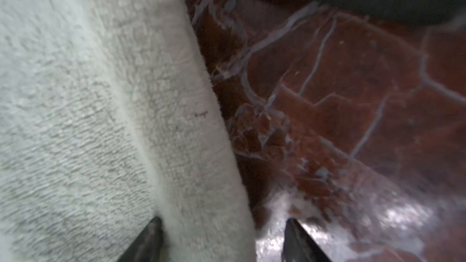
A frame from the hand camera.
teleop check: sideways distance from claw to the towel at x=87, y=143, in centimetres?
Left by 5.4 centimeters.
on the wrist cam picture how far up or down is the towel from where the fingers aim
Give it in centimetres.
Up by 4.3 centimeters.
